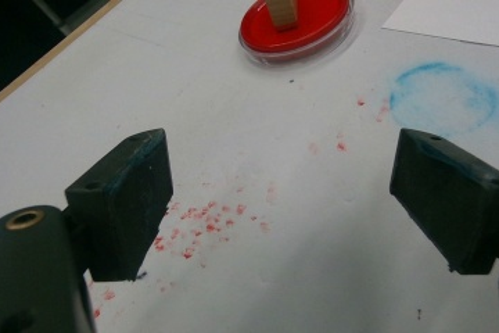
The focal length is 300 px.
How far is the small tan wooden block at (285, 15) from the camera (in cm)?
18.0
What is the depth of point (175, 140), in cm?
19.4
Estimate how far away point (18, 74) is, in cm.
130.6
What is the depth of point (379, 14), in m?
0.194
